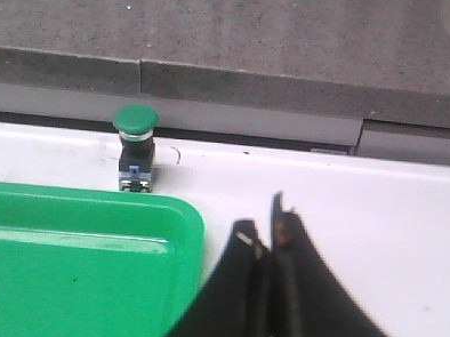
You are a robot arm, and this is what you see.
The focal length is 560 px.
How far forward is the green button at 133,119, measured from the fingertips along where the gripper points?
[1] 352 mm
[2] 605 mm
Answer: 1
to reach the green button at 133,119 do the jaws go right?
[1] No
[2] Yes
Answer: 1
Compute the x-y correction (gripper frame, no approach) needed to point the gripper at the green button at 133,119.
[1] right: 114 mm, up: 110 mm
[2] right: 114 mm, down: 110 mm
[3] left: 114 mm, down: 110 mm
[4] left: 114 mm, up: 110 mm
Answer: 3
